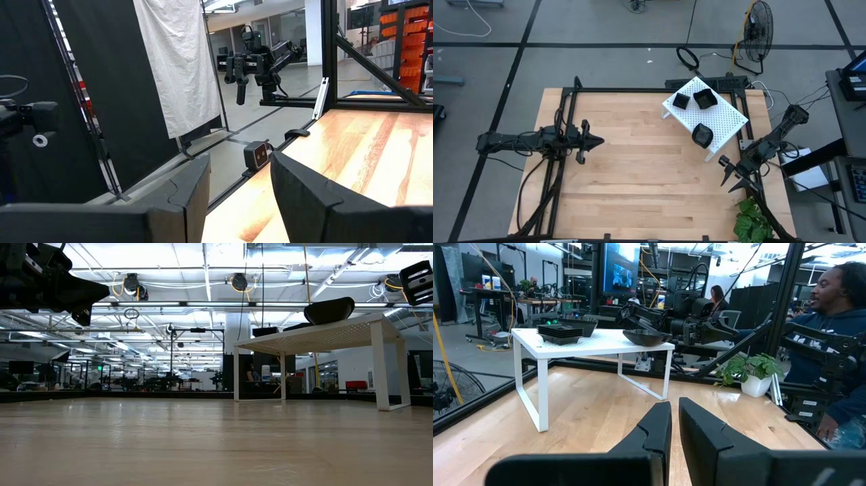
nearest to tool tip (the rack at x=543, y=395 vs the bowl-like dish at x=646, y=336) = The rack
